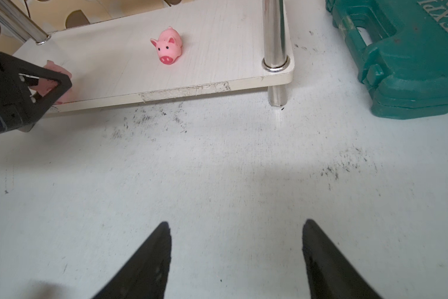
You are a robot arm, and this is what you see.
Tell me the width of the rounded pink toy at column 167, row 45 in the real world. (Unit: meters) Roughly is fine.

I'd say 0.04 meters.

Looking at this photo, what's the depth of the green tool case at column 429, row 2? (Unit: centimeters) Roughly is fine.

23 centimeters, roughly.

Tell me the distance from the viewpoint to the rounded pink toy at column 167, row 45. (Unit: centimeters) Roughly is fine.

The depth is 26 centimeters.

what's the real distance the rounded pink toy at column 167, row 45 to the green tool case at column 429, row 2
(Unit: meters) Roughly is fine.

My estimate is 0.32 meters.

